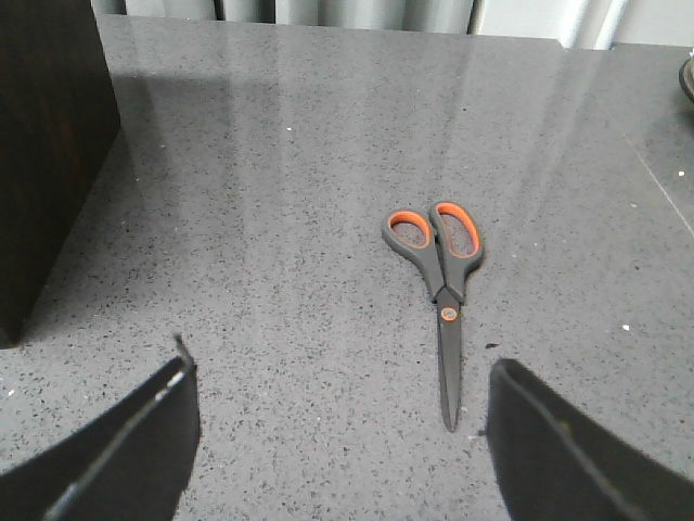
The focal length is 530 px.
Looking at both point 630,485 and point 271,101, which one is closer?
point 630,485

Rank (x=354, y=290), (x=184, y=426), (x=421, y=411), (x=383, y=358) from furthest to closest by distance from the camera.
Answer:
(x=354, y=290) → (x=383, y=358) → (x=421, y=411) → (x=184, y=426)

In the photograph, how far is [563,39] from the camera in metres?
0.683

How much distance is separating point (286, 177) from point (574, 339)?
0.258 metres

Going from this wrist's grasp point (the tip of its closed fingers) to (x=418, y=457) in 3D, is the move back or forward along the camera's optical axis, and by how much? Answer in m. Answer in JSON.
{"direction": "forward", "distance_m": 0.175}

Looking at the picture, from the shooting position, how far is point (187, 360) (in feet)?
1.066

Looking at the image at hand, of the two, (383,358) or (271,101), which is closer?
(383,358)

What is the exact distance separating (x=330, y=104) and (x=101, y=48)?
213 millimetres

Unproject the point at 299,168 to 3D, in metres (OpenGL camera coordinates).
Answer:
(-0.045, 0.071, -0.468)

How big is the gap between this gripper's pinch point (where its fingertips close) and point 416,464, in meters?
0.195

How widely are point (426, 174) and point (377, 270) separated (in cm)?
12.9

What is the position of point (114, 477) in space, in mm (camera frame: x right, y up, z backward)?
(-33, -32, -76)

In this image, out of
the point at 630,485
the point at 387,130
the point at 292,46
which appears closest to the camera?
the point at 630,485

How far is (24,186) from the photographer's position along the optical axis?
328 mm

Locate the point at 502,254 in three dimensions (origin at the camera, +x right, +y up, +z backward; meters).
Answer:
(0.116, -0.004, -0.407)

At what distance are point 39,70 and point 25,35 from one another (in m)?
0.024

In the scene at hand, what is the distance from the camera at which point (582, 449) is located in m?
0.077

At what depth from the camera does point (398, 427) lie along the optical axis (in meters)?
0.303

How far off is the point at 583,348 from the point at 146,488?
32.5 centimetres

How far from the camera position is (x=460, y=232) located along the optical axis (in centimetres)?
42.2

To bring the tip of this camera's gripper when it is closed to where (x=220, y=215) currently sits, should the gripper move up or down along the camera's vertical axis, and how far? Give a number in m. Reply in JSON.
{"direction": "up", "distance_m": 0.058}

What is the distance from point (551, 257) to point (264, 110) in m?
0.307

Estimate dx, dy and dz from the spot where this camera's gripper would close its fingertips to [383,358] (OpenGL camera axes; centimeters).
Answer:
(1.9, -3.7, -21.7)

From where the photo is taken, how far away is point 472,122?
540 mm

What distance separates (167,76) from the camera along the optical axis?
22.19 inches

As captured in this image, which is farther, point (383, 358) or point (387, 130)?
point (387, 130)

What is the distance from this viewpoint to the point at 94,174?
435 mm
